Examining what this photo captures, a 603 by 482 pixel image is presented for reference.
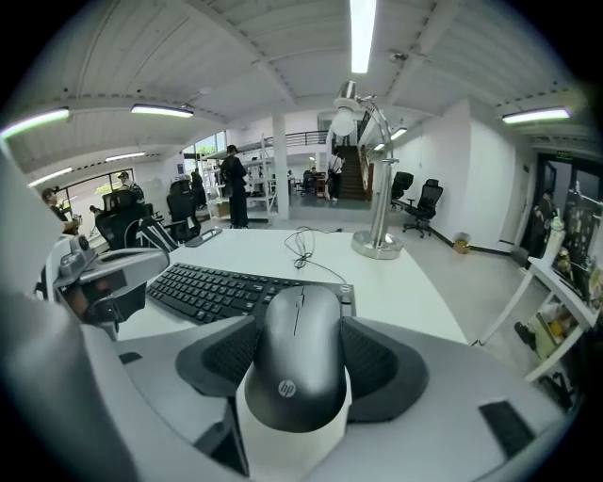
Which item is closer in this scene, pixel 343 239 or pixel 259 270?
pixel 259 270

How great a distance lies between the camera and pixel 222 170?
2231 mm

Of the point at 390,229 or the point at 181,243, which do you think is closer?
the point at 181,243

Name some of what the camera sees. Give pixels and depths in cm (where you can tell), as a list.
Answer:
- desk lamp (379, 226): 35.4 cm
- black mouse (296, 362)

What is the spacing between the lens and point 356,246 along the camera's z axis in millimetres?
387

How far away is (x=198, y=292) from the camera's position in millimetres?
228

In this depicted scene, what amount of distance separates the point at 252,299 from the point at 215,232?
468mm

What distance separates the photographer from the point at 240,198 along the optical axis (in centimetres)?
255.7

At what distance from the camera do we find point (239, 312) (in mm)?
196

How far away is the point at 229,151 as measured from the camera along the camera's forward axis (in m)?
2.155

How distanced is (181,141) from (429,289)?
571.1cm

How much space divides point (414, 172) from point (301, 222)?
370.4cm

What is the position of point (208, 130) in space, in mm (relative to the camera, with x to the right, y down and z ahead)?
(-2375, -3094, 2804)

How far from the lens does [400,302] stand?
0.228 metres

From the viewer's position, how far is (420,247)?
206.8 cm

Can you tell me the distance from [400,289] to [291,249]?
296 mm

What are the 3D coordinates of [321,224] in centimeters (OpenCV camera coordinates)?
(51.5, -49.4, 311.5)
